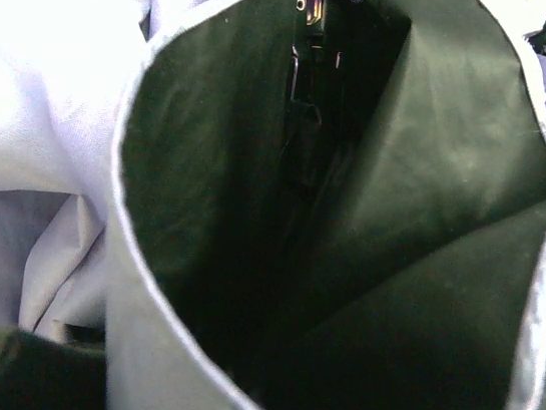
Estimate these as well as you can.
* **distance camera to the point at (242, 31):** 8 cm
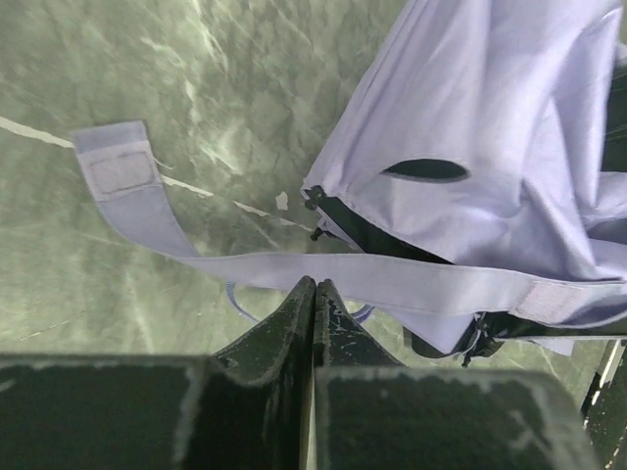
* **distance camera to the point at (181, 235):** 20 cm
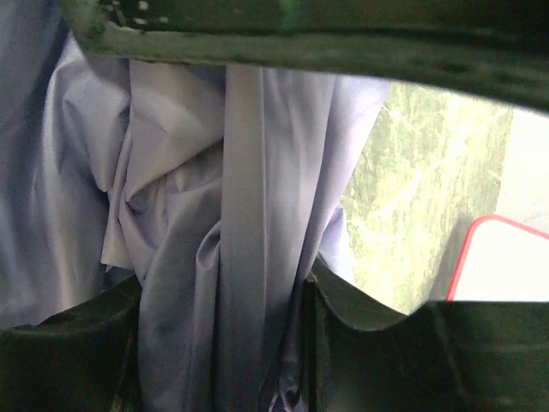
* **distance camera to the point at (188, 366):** 10 cm
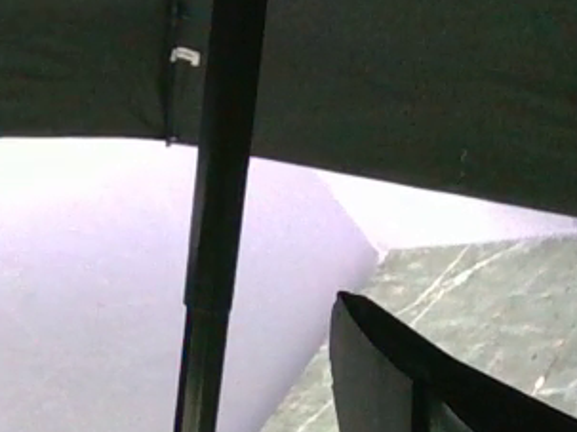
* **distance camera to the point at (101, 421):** 75 cm
